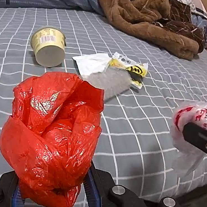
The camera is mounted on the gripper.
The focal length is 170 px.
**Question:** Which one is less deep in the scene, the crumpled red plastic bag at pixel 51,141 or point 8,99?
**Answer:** crumpled red plastic bag at pixel 51,141

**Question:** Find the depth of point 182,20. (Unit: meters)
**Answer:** 0.974

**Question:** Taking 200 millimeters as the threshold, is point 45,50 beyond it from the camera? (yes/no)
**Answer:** Yes

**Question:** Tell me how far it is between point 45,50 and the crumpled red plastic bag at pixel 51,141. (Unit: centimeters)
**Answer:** 31.0

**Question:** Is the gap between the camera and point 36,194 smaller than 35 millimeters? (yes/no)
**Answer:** No

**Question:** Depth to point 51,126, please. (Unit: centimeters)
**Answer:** 9.1

